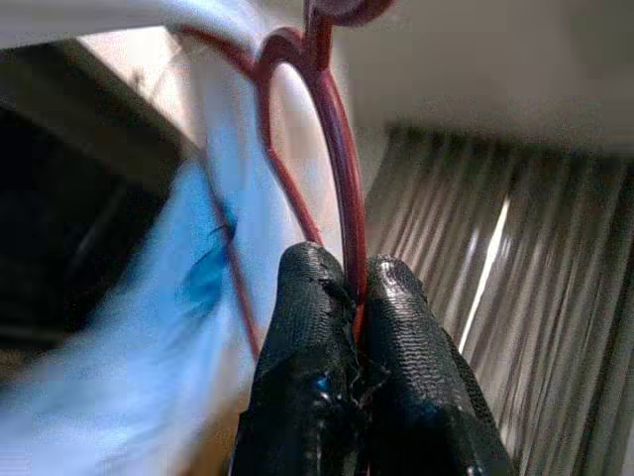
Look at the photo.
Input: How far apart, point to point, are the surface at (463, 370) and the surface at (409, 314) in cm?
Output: 1.2 cm
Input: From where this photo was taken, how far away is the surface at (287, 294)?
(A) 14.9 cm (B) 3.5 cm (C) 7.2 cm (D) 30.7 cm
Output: C
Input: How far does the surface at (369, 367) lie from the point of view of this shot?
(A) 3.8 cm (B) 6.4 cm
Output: B
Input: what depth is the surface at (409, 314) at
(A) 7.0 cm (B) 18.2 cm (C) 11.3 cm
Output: A
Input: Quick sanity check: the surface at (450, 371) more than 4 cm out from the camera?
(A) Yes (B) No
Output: A
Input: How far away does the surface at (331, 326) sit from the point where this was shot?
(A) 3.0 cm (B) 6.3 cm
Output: B
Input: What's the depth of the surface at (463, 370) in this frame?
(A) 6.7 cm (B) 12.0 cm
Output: A
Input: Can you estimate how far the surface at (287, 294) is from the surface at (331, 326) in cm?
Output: 1.2 cm
